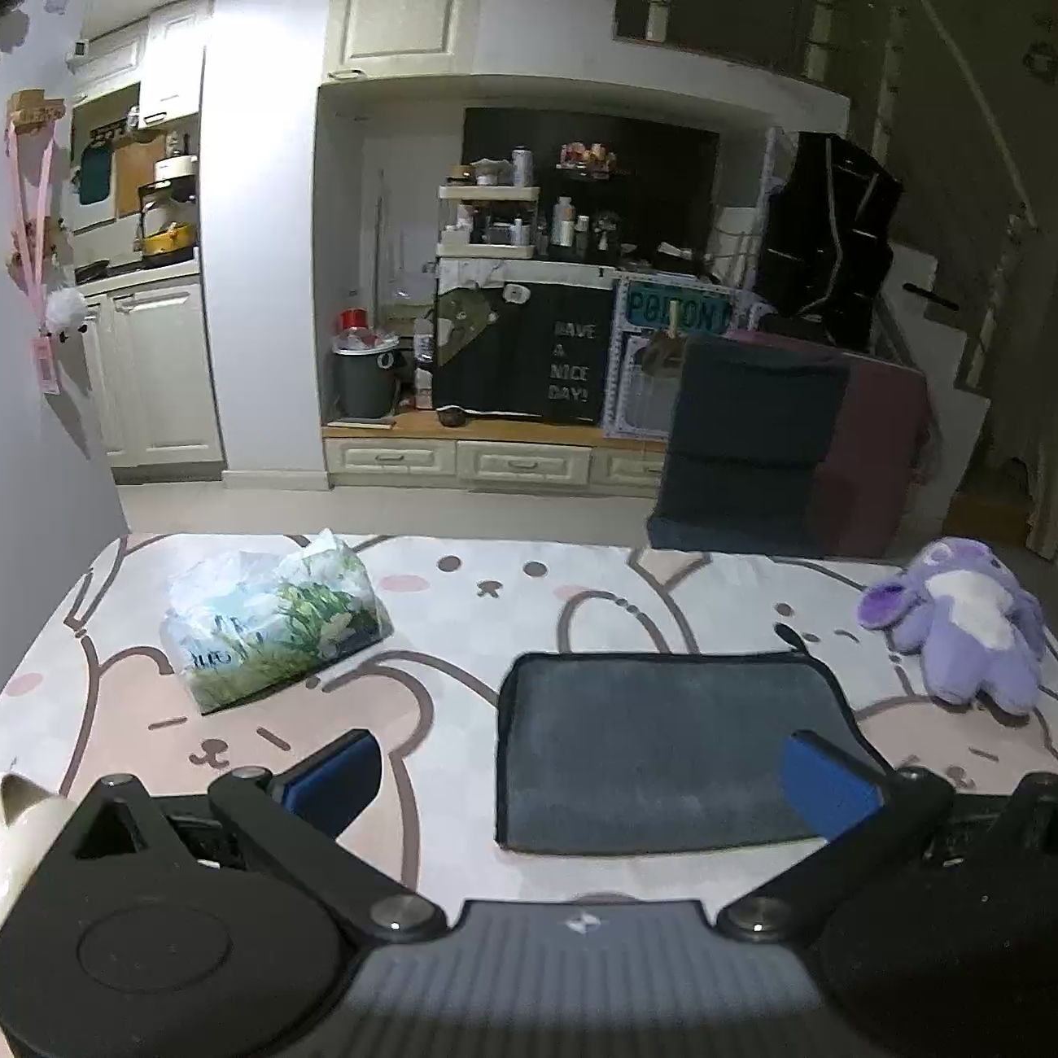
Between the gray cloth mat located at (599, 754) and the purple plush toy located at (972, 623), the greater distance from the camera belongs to the purple plush toy.
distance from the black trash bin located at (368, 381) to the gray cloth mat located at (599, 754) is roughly 77.4 inches
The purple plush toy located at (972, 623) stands 3.6 inches high.
